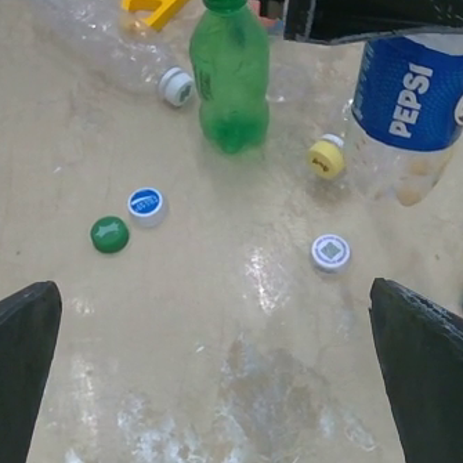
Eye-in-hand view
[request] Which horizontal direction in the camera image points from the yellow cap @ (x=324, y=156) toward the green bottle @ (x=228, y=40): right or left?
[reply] left
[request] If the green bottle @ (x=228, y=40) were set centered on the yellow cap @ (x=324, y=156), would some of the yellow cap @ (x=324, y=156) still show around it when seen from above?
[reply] no
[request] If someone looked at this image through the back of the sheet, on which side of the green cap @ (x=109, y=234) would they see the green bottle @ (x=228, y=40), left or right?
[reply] left
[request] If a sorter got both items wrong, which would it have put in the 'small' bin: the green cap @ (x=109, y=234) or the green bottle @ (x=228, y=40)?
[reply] the green bottle
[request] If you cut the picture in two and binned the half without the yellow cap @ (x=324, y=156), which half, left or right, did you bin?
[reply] left
